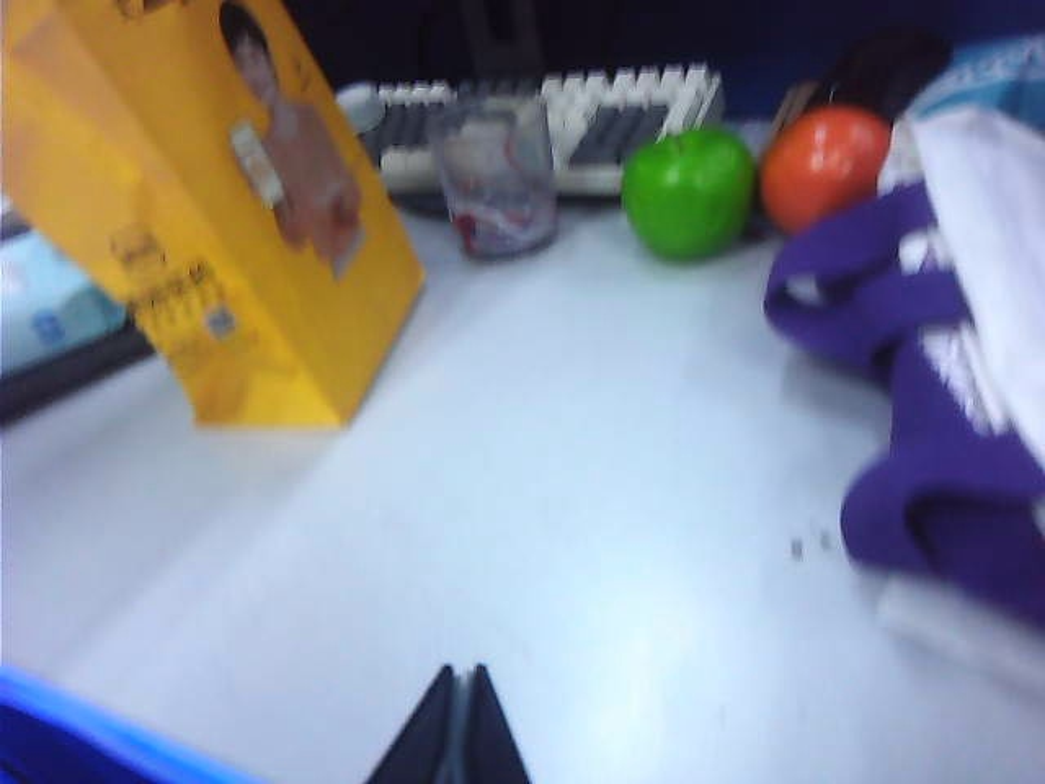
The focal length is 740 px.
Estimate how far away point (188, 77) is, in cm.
30.2
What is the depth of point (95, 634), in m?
0.308
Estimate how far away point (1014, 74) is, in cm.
43.4
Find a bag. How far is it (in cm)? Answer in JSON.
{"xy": [196, 214], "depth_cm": 31.1}
